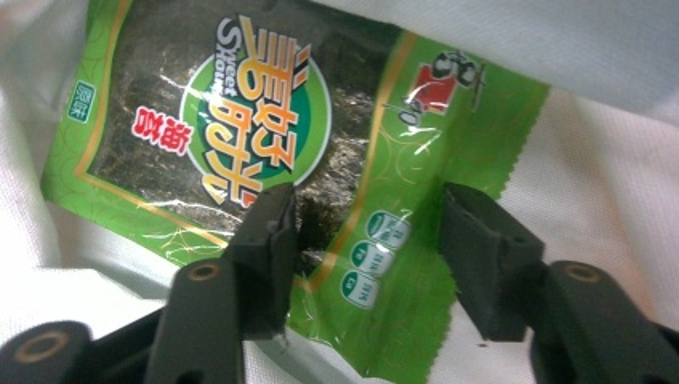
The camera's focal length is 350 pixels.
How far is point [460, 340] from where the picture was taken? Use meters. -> 0.110 m
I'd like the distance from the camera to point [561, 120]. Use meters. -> 0.099 m
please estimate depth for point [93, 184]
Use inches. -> 4.6 in
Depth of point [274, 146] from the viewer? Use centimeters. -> 10.6 cm
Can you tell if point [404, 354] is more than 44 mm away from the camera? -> Yep
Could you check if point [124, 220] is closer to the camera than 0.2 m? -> Yep
